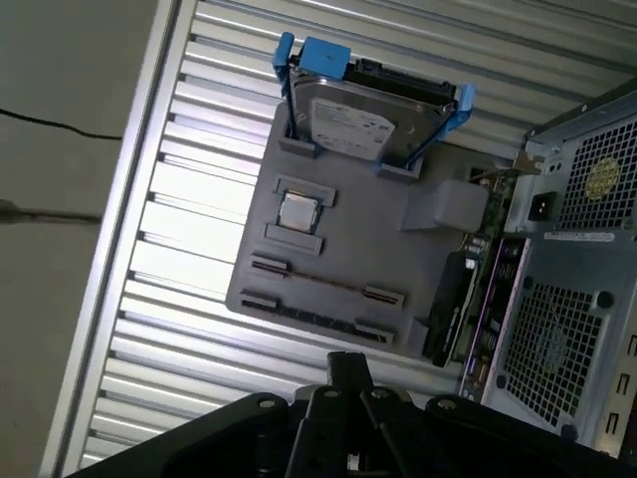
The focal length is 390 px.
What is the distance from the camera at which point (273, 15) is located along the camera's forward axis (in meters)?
0.378

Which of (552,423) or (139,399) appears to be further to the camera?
(139,399)

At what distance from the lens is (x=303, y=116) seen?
0.292m

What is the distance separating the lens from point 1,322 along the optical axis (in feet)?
3.877

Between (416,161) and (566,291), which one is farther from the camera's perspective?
(416,161)

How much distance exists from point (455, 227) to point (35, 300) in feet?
4.410

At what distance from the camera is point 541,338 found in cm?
27.6

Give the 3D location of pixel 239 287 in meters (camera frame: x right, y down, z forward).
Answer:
(-0.075, 0.041, 0.371)

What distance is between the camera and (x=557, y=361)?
0.844 feet

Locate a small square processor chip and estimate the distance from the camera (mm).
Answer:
(296, 212), 365 mm

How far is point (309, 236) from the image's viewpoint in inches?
14.34

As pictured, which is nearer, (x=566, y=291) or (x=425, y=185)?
(x=566, y=291)

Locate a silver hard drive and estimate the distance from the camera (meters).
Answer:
(362, 124), 0.277 meters

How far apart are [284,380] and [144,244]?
7.45 inches

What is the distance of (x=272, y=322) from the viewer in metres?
0.374

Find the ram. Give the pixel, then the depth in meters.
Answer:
[328, 282], 0.370 meters

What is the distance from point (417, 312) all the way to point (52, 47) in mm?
1366

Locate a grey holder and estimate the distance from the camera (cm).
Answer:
(358, 249), 37.3 cm

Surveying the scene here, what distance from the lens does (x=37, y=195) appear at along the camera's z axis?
116.7 cm

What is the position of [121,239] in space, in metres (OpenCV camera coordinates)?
(-0.191, -0.004, 0.378)

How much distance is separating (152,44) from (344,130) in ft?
0.729
